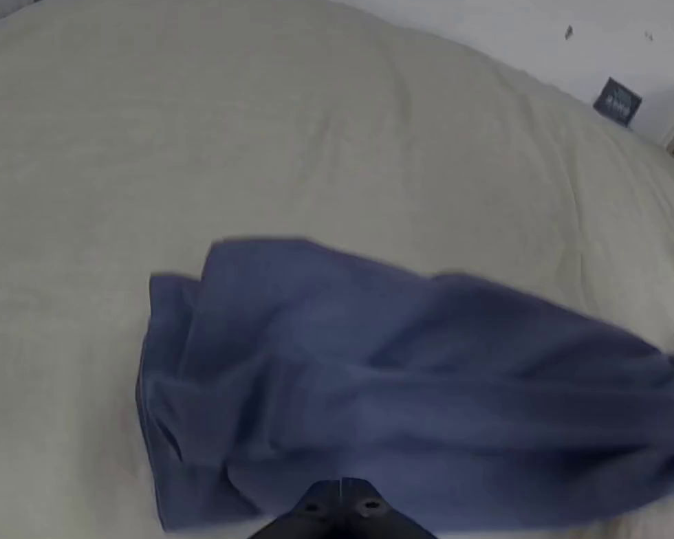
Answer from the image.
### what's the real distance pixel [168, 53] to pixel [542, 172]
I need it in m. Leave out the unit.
0.484

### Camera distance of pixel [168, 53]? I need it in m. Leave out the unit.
0.418

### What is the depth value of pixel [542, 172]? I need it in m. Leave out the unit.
0.441

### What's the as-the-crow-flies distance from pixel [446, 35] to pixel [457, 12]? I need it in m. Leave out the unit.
0.083

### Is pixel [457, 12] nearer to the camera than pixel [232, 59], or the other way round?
pixel [232, 59]

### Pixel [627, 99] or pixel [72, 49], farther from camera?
pixel [627, 99]

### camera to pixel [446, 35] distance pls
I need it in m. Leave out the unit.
1.025

